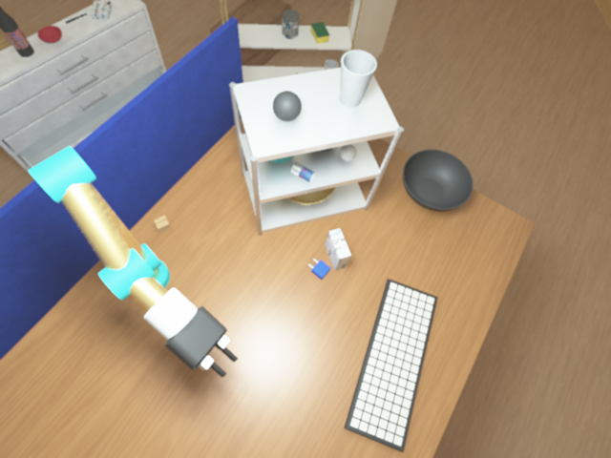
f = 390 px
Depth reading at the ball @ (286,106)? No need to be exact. 72 centimeters
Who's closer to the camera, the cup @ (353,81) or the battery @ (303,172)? The cup
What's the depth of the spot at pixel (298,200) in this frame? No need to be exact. 104 centimeters
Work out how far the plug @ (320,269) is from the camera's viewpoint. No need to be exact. 97 centimeters
